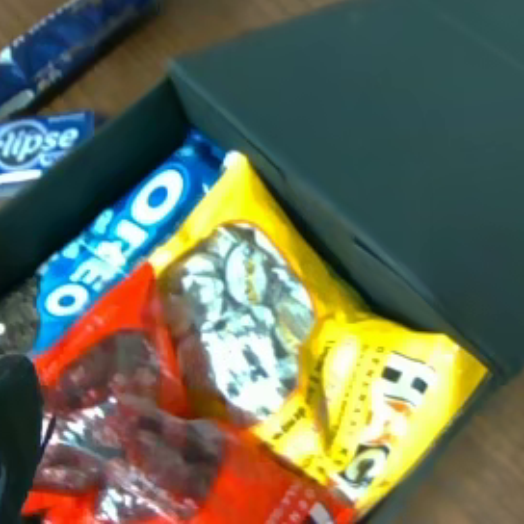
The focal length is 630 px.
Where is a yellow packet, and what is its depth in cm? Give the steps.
Location: (347, 388)
Endpoints: (172, 238), (420, 455)
Size in pixels = sqrt((420 - 172)^2 + (455 - 238)^2) = 330 px
Physical size: about 13.7 cm
Distance from the camera = focal length * physical size / size in pixels = 630 * 13.7 / 330 = 26.2 cm
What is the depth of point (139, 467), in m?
0.217
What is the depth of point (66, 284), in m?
0.282
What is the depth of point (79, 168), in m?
0.281
